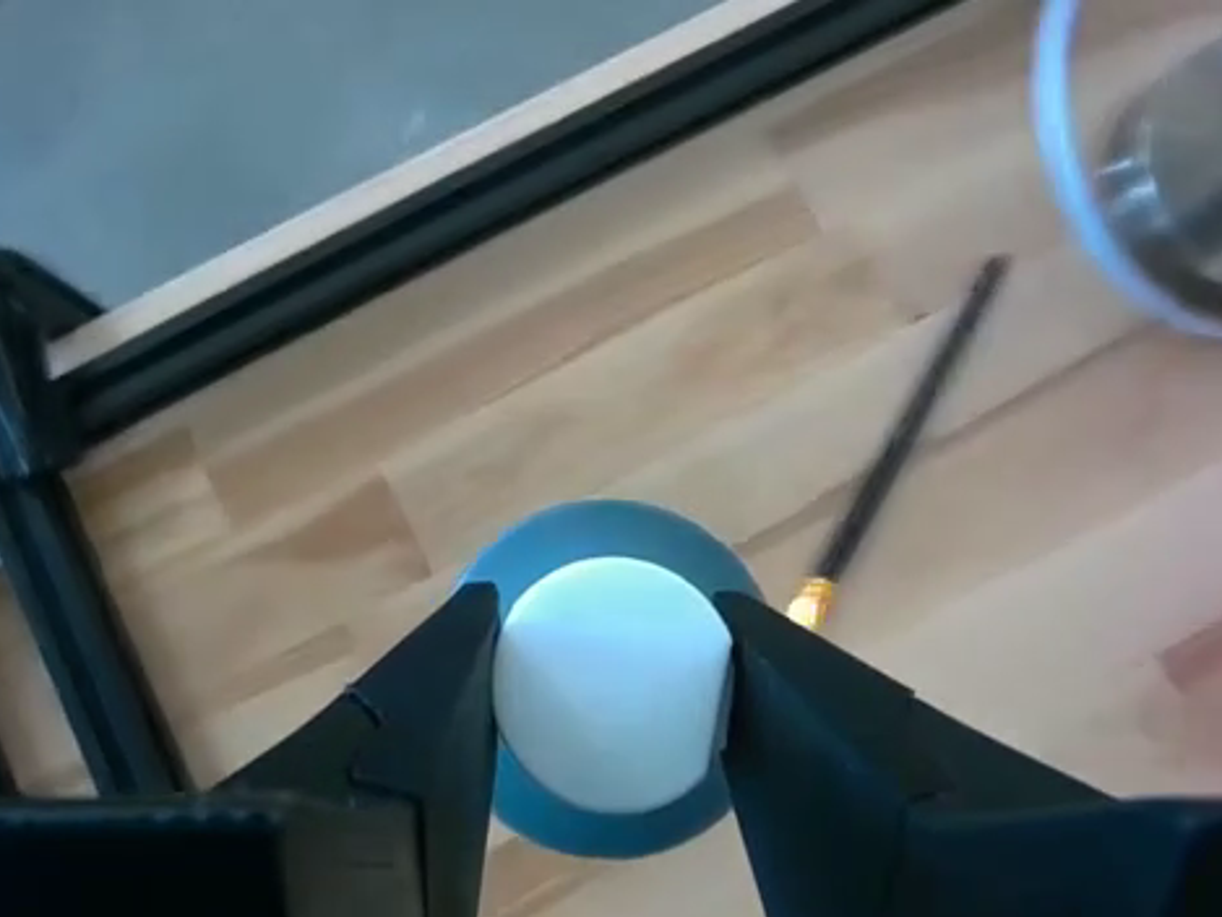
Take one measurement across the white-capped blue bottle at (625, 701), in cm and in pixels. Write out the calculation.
Physical size: about 4.5 cm
Endpoints: (597, 501), (647, 852)
Apparent size = sqrt((647 - 597)^2 + (852 - 501)^2) = 355 px
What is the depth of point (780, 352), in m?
0.289
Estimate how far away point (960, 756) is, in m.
0.064
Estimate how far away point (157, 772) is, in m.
0.264
